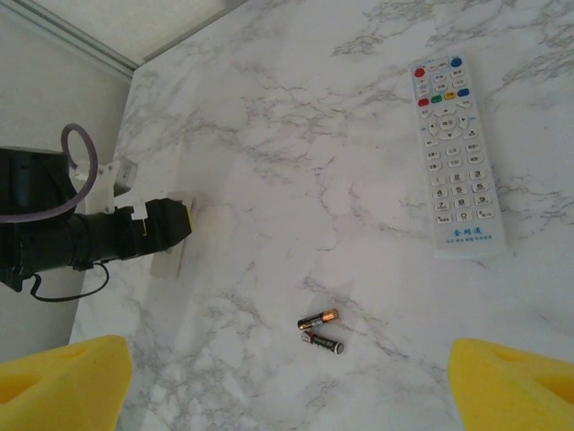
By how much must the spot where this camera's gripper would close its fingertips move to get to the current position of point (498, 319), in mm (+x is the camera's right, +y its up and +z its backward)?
(153, -37, -160)

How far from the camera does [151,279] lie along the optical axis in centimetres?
55.0

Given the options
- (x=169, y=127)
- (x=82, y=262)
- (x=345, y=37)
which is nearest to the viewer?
(x=82, y=262)

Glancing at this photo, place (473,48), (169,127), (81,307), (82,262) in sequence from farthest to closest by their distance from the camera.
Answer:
(81,307)
(169,127)
(82,262)
(473,48)

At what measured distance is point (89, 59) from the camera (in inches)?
30.73

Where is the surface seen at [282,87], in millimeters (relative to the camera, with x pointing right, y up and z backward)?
(-5, 172, -464)

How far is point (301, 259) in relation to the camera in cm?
37.7

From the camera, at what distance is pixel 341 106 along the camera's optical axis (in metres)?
0.39

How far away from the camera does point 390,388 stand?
0.29 metres

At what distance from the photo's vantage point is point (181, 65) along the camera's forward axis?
0.66 meters

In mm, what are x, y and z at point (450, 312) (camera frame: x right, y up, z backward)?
(128, -74, -274)

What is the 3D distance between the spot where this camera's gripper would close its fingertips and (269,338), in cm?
30.1

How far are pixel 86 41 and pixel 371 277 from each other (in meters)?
0.80

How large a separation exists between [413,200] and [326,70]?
206mm

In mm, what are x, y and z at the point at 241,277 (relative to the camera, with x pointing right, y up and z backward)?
(-54, -72, -427)

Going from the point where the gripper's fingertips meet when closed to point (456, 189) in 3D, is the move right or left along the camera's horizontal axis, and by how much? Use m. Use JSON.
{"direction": "right", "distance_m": 0.129}

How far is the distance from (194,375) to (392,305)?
27.4 cm

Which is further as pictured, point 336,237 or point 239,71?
point 239,71

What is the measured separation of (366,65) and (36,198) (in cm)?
36.1

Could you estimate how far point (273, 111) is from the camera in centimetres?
46.4

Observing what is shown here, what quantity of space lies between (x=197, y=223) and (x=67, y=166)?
19.1 centimetres

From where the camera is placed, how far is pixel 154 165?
0.63 meters

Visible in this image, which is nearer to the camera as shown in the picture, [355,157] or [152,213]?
[355,157]

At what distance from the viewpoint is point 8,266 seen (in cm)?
32.6

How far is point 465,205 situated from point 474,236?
2.4 centimetres

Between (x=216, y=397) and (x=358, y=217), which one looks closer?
(x=358, y=217)

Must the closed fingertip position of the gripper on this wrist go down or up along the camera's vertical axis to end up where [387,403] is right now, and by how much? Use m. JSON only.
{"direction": "down", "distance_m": 0.116}
